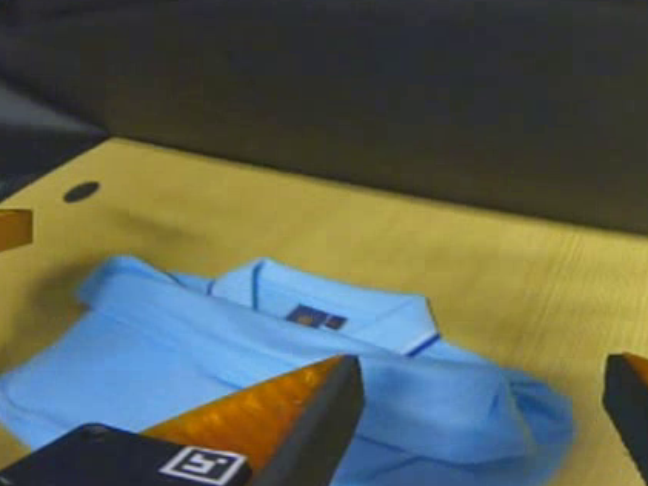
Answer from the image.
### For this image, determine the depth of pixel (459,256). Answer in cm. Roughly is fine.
36 cm

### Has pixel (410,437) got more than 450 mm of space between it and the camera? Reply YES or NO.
NO

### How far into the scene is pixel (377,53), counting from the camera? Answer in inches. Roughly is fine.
11 in

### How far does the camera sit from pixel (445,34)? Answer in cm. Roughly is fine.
24 cm

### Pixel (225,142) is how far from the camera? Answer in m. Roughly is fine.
0.50 m

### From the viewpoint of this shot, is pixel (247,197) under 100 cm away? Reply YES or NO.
YES

